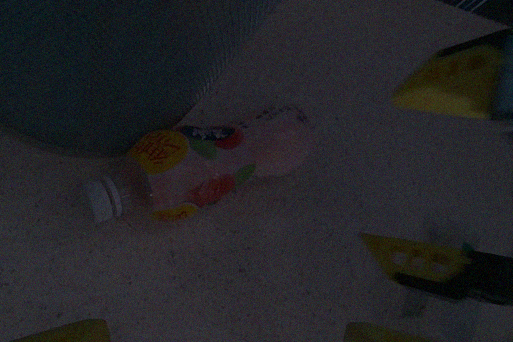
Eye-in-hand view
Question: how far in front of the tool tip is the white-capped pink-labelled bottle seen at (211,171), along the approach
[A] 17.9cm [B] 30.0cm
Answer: A

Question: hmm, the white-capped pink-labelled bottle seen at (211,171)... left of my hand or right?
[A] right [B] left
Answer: B

